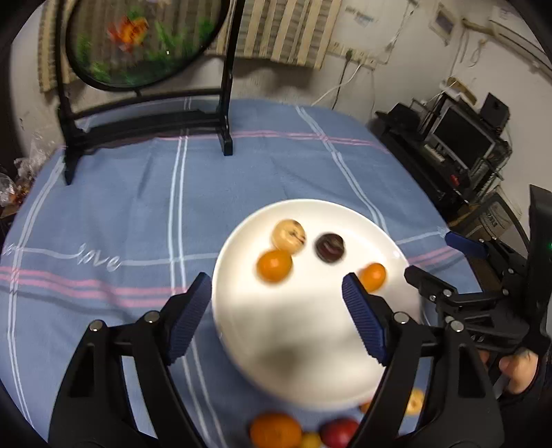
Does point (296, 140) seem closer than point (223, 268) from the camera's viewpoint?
No

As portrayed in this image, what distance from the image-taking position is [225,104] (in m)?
0.357

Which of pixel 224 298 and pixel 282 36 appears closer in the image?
pixel 224 298

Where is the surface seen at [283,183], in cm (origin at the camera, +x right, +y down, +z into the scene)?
(1.3, -5.8, 34.4)

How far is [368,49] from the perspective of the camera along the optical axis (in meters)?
0.808

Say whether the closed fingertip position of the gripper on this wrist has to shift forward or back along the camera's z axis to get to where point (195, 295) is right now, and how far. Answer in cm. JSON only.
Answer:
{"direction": "back", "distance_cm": 3.9}

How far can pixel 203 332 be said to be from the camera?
0.183 m

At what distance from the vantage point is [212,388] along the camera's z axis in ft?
0.489

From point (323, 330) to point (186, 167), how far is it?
31.9 centimetres

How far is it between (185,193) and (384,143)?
3.939ft

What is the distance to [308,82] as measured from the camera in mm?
929

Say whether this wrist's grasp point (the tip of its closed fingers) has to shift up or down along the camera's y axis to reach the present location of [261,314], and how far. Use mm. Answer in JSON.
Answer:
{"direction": "down", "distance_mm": 65}

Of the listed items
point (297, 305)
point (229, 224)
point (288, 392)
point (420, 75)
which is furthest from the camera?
point (420, 75)

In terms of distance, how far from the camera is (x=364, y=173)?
406 millimetres

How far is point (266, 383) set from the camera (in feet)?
0.462

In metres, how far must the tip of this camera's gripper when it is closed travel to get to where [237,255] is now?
0.101

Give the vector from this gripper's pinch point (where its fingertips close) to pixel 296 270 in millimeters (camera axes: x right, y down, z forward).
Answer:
(25, 27, 117)

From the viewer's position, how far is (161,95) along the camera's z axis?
0.296m

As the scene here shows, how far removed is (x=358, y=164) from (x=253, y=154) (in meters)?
0.223

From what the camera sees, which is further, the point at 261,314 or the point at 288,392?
the point at 261,314

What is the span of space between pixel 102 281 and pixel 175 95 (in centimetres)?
32.5

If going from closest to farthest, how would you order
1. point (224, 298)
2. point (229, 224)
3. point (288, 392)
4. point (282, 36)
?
point (288, 392)
point (224, 298)
point (229, 224)
point (282, 36)

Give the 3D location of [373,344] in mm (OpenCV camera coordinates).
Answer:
(41, 52, 70)

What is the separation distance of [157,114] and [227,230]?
27.9 cm

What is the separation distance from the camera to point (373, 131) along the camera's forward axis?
4.108ft

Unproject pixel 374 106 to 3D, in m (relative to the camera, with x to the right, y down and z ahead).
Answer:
(0.622, -0.713, 1.105)

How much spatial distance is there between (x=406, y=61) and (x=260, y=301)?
151.5cm
